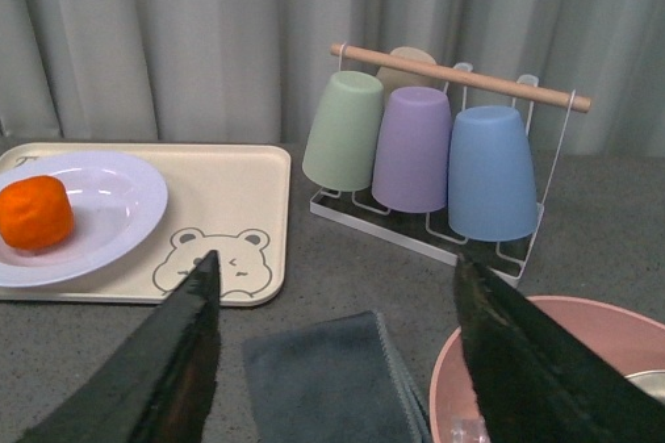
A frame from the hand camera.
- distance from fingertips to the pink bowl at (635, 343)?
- 34.2 centimetres away.
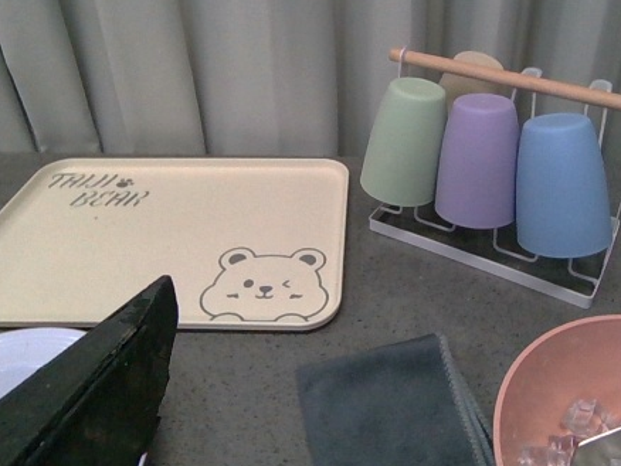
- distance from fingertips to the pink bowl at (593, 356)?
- 31.1 centimetres away.
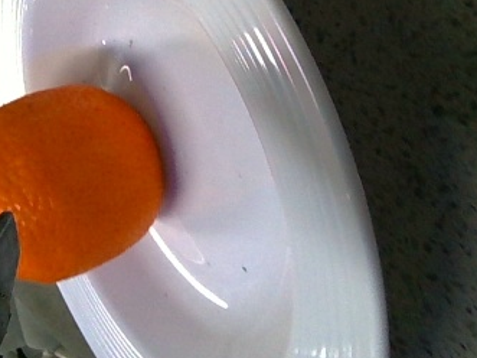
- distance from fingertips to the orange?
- 10.2 centimetres away.
